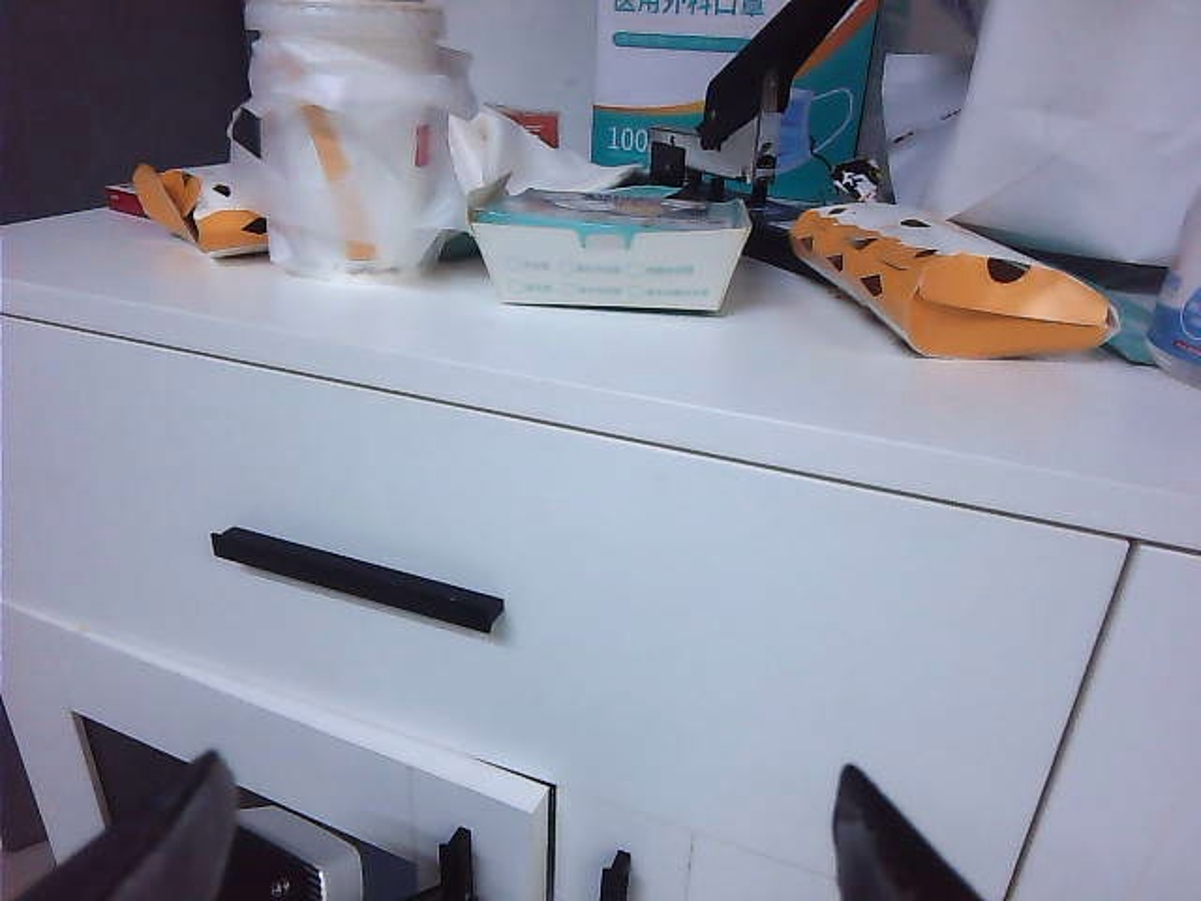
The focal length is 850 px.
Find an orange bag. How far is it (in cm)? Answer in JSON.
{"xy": [937, 282], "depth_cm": 32.9}
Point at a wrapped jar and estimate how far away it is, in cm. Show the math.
Pixel: (348, 132)
Edge pixels: (261, 137), (447, 137)
Span in the image = 447 - 261 = 186 px
Actual span ≈ 8.6 cm
Distance = focal length * actual span / span in the image = 850 * 8.6 / 186 = 39.3 cm
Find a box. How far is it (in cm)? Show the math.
Pixel: (612, 243)
Edge pixels: (478, 240), (742, 253)
Span in the image = sqrt((742 - 478)^2 + (253 - 240)^2) = 264 px
Actual span ≈ 11.7 cm
Distance = focal length * actual span / span in the image = 850 * 11.7 / 264 = 37.7 cm
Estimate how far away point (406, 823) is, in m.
0.458
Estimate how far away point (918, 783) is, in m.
0.333
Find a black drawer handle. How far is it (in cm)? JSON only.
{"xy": [359, 580], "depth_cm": 38.4}
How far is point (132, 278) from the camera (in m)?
0.423
